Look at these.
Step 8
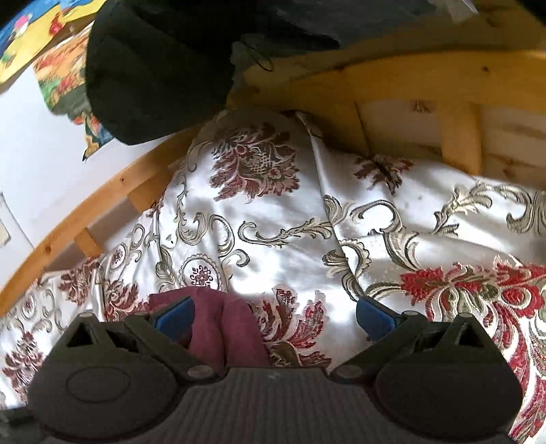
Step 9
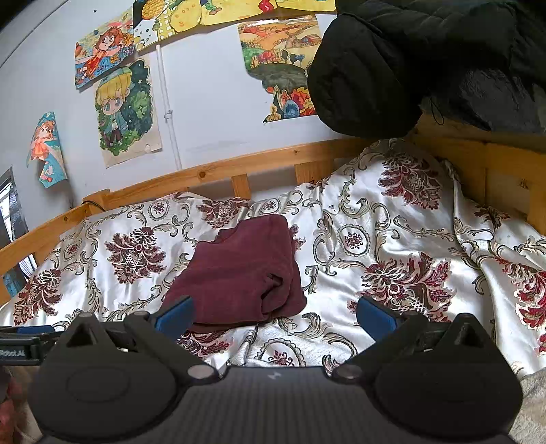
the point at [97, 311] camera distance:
39.2 cm
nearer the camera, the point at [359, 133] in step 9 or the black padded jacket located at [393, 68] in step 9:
the black padded jacket located at [393, 68] in step 9
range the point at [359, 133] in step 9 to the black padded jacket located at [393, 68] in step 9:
17.0 cm
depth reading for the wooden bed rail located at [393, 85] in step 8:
23.6 cm
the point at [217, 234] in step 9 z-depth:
65.1 cm
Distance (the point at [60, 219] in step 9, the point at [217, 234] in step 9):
53.7 cm
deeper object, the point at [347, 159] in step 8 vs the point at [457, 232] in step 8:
the point at [347, 159] in step 8
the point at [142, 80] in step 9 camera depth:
67.2 cm
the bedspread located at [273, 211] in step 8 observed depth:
34.7 cm
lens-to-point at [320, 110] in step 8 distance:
38.2 cm
